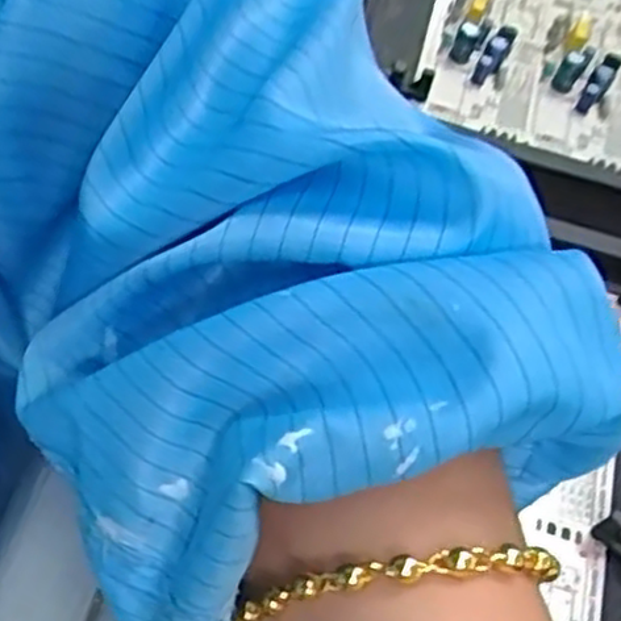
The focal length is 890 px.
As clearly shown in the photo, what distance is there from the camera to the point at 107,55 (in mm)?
188

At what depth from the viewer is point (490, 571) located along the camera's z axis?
15.4 centimetres

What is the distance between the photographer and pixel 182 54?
0.184 meters

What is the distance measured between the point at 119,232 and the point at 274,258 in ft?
0.109

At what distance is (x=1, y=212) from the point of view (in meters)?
0.197

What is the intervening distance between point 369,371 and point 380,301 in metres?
0.012

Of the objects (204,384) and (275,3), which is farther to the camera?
(275,3)

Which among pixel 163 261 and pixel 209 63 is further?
pixel 209 63

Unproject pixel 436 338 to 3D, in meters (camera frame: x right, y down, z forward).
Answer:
(0.020, 0.005, 0.151)

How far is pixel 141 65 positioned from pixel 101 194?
31mm

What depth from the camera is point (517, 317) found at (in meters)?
0.151

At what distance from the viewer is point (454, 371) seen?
148mm

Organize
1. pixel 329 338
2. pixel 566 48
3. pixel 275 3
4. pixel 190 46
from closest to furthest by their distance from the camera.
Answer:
pixel 329 338 < pixel 190 46 < pixel 275 3 < pixel 566 48

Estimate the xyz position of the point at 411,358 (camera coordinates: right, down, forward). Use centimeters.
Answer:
(1.7, 0.8, 15.3)

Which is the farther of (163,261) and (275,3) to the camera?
(275,3)

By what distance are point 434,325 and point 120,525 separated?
73 mm

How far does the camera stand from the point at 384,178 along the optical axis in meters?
0.171

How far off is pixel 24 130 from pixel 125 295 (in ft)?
0.139

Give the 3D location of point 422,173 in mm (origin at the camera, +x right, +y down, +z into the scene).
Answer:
(20, -25, 169)

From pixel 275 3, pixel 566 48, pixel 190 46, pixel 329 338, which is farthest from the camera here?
pixel 566 48

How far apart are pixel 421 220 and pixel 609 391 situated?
4.5 cm

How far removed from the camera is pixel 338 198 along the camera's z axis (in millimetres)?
174

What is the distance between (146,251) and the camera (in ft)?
0.573
